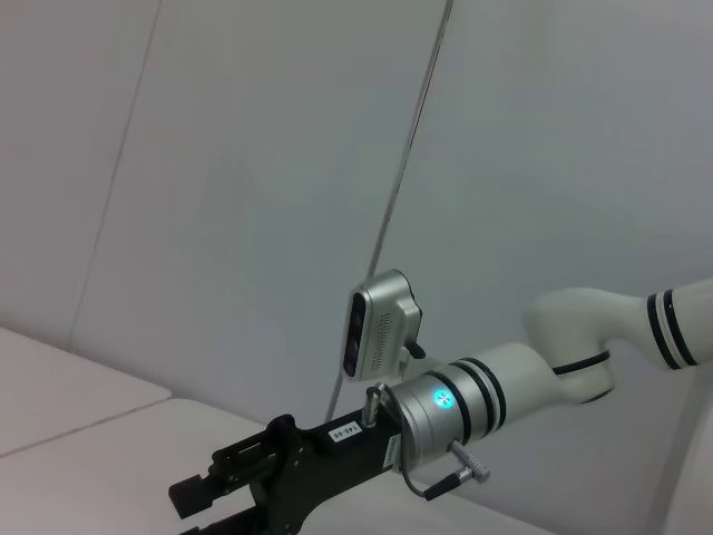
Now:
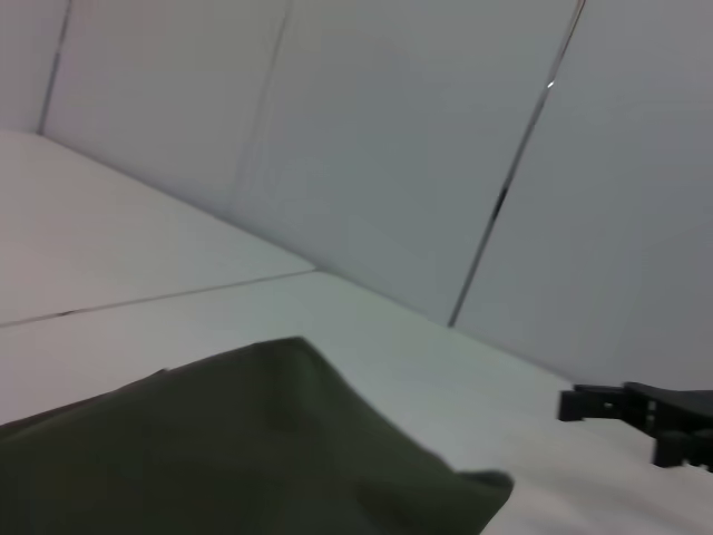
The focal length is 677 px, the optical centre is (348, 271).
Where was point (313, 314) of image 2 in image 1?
[166, 456]
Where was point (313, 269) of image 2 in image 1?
[169, 396]
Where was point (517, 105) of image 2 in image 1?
[367, 211]
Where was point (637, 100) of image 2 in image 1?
[480, 203]
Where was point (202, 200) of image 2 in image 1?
[38, 328]
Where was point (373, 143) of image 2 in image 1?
[226, 255]
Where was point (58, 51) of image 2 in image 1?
out of view
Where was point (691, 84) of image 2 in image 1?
[526, 185]
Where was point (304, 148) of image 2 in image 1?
[152, 265]
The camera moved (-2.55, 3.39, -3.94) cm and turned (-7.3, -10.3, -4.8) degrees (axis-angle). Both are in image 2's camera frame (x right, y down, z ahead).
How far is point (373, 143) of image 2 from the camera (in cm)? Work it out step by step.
In image 1: (226, 255)
Lens distortion: small
Without the rotation = (226, 255) rotated by (7.3, 10.3, 4.8) degrees = (354, 164)
Parallax in y = 164 - 143 = 21 px
Pixels from centre = 164 - 271 = -107 px
Depth = (focal length * move down - pixels from centre * move ahead) / parallax = (677 * 3.39 - (-107) * (-3.94)) / 21 = (2295.03 - 421.58) / 21 = 1873.45 / 21 = 89.2 cm
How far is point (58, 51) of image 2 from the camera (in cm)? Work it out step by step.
In image 1: out of view, so can't triangulate
Depth by eye: about 105.2 cm
